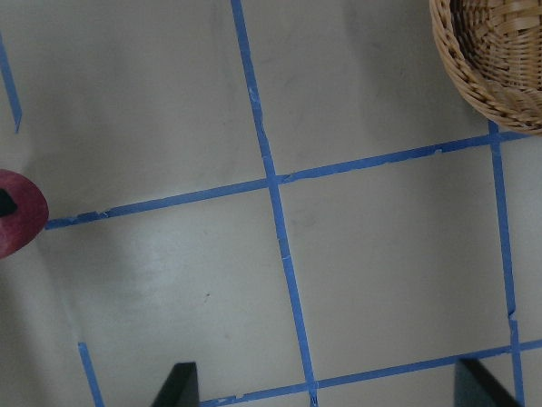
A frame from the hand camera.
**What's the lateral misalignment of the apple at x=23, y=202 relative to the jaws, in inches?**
10.3 in to the left

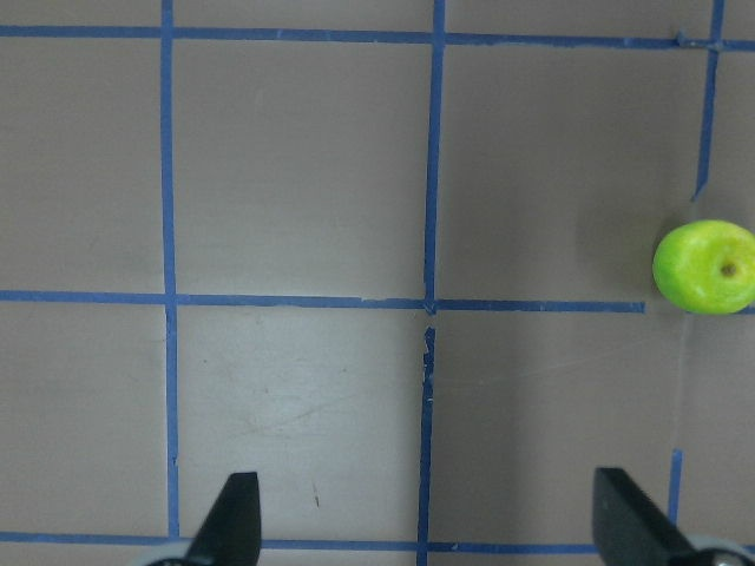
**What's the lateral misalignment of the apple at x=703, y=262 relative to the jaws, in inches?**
9.7 in to the right

